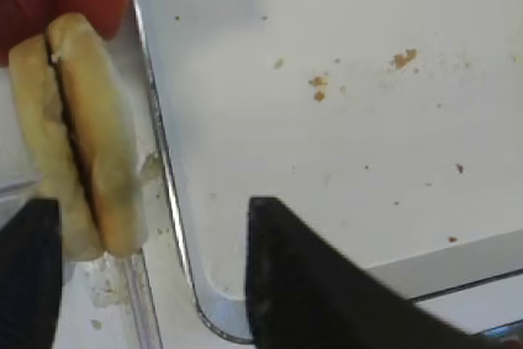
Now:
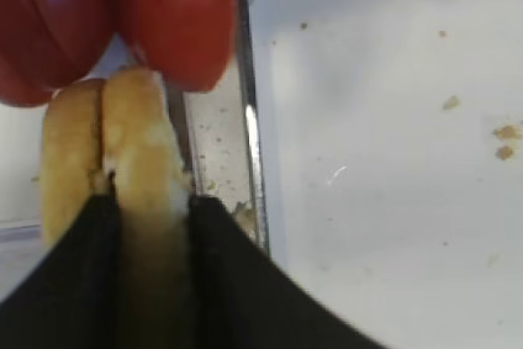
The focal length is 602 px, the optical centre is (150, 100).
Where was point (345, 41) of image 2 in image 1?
[205, 26]
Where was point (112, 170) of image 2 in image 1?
[58, 57]
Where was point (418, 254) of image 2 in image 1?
[278, 177]
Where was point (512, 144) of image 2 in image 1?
[322, 89]
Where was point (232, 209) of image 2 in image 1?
[144, 157]
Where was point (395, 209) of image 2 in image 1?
[256, 143]
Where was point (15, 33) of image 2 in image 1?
out of view
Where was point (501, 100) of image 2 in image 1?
[309, 59]
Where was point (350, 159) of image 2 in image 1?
[221, 109]
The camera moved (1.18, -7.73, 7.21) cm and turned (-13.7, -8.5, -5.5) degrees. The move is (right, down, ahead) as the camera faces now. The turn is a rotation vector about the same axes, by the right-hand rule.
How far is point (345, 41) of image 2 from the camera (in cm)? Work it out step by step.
In image 1: (205, 26)
Lens distortion: small
Without the rotation = (205, 26) rotated by (13.7, 8.5, 5.5) degrees = (318, -121)
Parallax in y = -121 − 41 = -162 px
Pixels from centre = -121 − 100 = -221 px
Depth = (focal length × move down − pixels from centre × move ahead) / parallax = (602 × (-7.73) − (-221) × 7.21) / (-162) = (-4653.46 − (-1593.41)) / (-162) = -3060.05 / (-162) = 18.9 cm
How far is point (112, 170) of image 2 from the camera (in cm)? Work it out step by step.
In image 1: (58, 57)
Lens distortion: small
Without the rotation = (58, 57) rotated by (13.7, 8.5, 5.5) degrees = (158, -97)
Parallax in y = -97 − 170 = -267 px
Pixels from centre = -97 − 100 = -197 px
Depth = (focal length × move down − pixels from centre × move ahead) / parallax = (602 × (-7.73) − (-197) × 7.21) / (-267) = (-4653.46 − (-1420.37)) / (-267) = -3233.09 / (-267) = 12.1 cm
